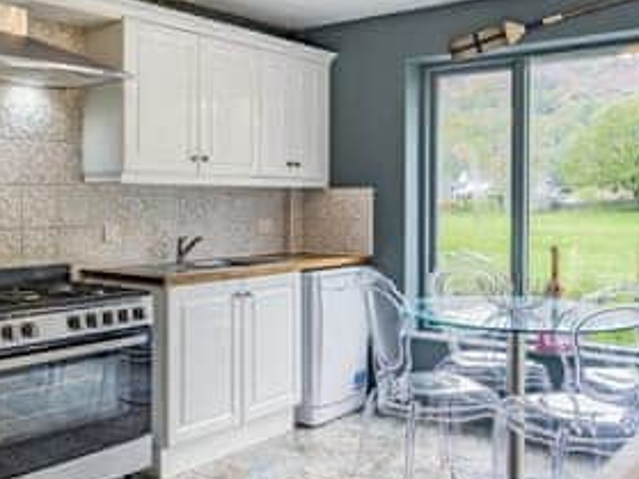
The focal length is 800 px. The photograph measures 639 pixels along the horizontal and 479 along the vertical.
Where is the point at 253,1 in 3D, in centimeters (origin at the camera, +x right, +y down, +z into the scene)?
(-38, -135, 452)

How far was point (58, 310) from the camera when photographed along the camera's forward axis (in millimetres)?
3074

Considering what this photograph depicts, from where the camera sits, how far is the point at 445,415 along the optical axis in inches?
166

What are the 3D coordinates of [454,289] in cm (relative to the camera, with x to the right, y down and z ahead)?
(77, 29, 475)

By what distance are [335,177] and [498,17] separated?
140 centimetres

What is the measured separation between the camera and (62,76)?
349cm

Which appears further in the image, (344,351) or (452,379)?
(344,351)

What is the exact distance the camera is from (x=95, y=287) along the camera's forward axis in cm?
355

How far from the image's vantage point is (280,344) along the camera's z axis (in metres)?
4.31

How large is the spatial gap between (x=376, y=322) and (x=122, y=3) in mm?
1893

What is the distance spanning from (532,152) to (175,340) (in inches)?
91.8

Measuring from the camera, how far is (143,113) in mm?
3834

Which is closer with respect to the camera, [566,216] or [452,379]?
[452,379]

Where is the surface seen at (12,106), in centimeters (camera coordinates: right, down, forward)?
(-143, -62, 363)

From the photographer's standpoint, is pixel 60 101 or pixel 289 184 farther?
pixel 289 184

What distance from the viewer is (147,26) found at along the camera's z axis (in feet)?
12.6

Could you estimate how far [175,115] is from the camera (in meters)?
4.01

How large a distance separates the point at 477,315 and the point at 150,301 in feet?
4.61

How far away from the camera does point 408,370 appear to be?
3.82 meters

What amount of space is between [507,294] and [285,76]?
1773mm

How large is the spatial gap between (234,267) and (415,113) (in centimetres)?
161

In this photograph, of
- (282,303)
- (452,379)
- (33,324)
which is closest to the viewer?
(33,324)

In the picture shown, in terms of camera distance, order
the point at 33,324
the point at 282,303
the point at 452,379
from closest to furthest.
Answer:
the point at 33,324 < the point at 452,379 < the point at 282,303
